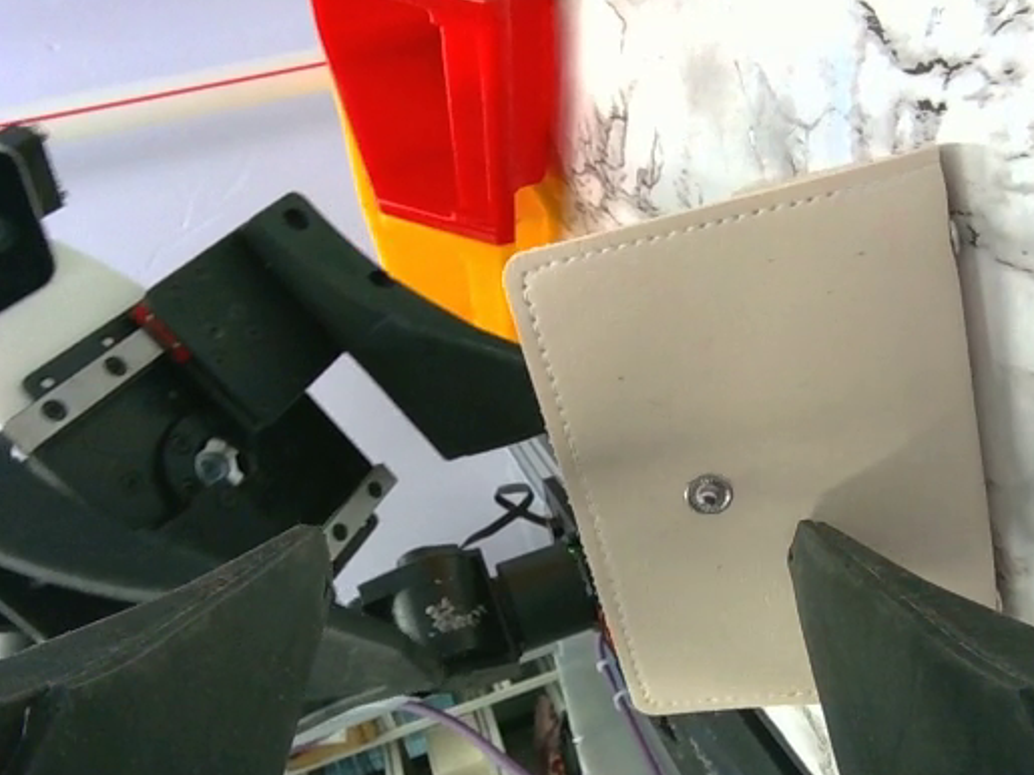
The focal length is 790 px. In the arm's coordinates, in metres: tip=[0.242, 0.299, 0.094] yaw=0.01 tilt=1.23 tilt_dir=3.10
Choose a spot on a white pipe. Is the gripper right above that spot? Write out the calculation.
White pipe: at (294, 75)
Where the gripper would land: (654, 511)
Gap right in the image ≈ -0.437 m
Gap up in the image ≈ -0.079 m (measured parallel to the ground, though from here the point appears above the landing spot)
Image right, in the arm's axes = (cos(yaw), sin(yaw)) = (cos(0.01), sin(0.01)) = (1.000, 0.010)
Image up, in the arm's axes = (-sin(yaw), cos(yaw)) = (-0.010, 1.000)
Move = gap right × image right + gap up × image up = -0.437 × (1.000, 0.010) + (-0.079) × (-0.010, 1.000) = (-0.436, -0.083) m
Target = tip + move = (0.242, 0.299) + (-0.436, -0.083) = (-0.194, 0.216) m
Length of the move = √((-0.436)² + (-0.083)²) = 0.444 m
Lined up (within 0.02 m)? 0.444 ≥ 0.02, so no
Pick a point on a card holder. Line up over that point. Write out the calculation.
Card holder: at (757, 350)
Where the gripper would land: (654, 511)
Gap right in the image ≈ -0.005 m (measured parallel to the ground, though from here the point appears right of the landing spot)
Gap up in the image ≈ 0.031 m
Image right, in the arm's axes = (cos(yaw), sin(yaw)) = (cos(0.01), sin(0.01)) = (1.000, 0.010)
Image up, in the arm's axes = (-sin(yaw), cos(yaw)) = (-0.010, 1.000)
Move = gap right × image right + gap up × image up = -0.005 × (1.000, 0.010) + 0.031 × (-0.010, 1.000) = (-0.005, 0.031) m
Target = tip + move = (0.242, 0.299) + (-0.005, 0.031) = (0.237, 0.330) m
Length of the move = √((-0.005)² + 0.031²) = 0.031 m
Lined up before moving (within 0.02 m)? 0.031 ≥ 0.02, so no
